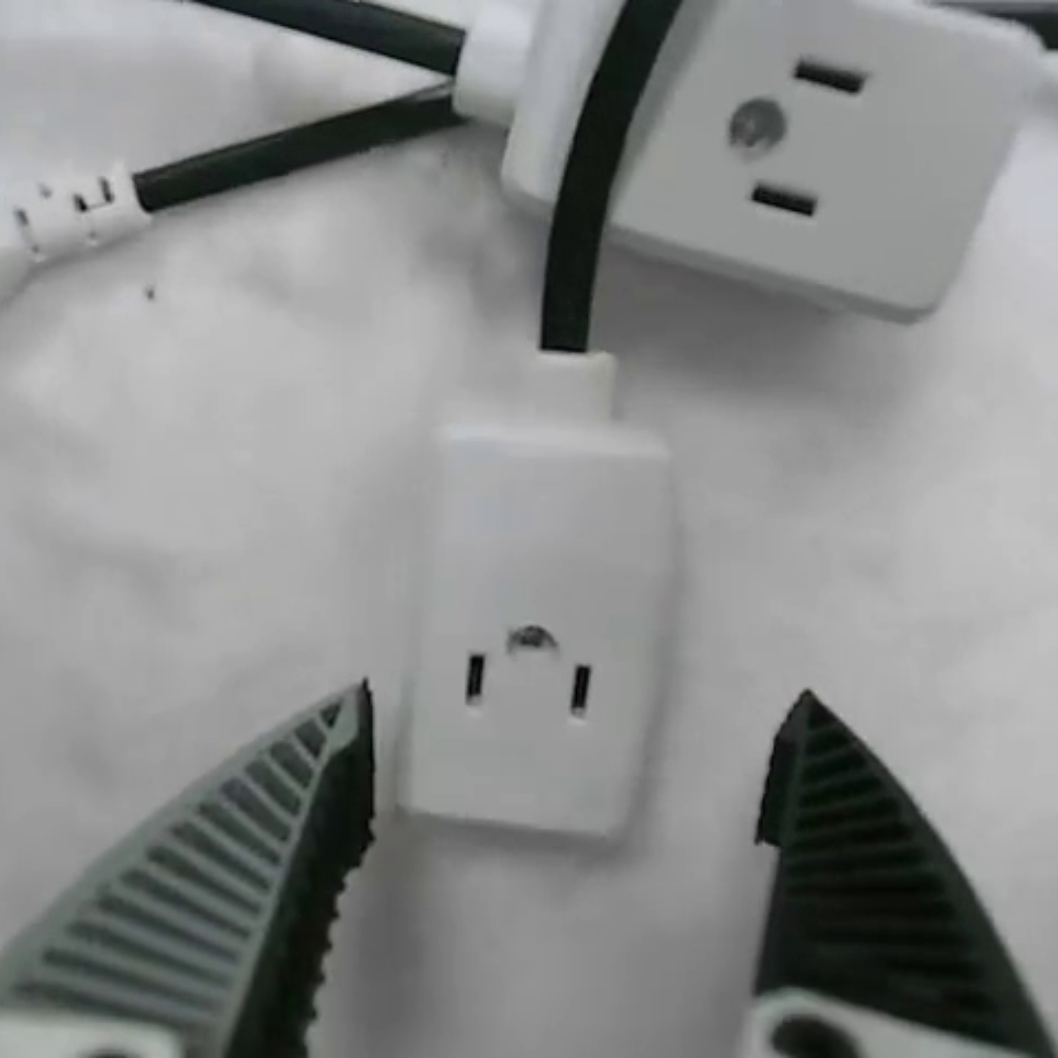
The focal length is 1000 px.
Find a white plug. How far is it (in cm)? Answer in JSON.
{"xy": [534, 682], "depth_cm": 11.9}
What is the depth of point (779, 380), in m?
0.118
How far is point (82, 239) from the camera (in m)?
0.121
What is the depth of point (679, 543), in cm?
12.4
